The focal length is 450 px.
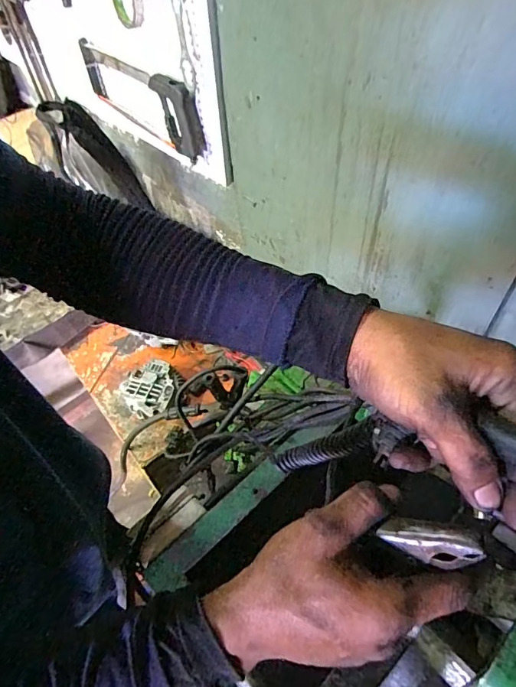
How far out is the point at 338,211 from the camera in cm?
78.4

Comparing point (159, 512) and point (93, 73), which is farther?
point (93, 73)

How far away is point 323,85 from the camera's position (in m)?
0.644

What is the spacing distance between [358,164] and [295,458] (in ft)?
1.513

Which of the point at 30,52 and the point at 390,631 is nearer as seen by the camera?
the point at 390,631

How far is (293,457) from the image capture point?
1.676 feet

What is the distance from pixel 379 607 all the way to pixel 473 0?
558mm

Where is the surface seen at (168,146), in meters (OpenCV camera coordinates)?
(-0.199, -0.440, 1.000)

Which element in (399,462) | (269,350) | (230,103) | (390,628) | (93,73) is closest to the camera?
(390,628)

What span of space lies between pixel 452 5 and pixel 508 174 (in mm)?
189

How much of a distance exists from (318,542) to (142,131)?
108.1 cm

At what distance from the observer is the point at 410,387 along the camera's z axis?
0.244 metres

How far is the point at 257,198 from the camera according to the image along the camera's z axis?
939 millimetres

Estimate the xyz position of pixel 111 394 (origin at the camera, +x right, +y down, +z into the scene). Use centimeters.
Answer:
(-34.3, 11.9, 105.0)

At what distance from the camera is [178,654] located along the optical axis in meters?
0.247

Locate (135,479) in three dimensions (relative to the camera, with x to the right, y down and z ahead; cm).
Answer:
(-39.1, 43.5, 143.5)

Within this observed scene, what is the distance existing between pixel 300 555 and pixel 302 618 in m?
0.031

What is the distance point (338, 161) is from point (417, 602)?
64.7cm

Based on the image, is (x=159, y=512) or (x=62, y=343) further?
(x=62, y=343)

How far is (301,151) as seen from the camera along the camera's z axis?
759 millimetres

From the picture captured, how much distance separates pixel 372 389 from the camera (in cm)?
26.0

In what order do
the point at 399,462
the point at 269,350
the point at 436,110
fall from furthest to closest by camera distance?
1. the point at 436,110
2. the point at 269,350
3. the point at 399,462

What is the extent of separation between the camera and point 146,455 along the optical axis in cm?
95.5
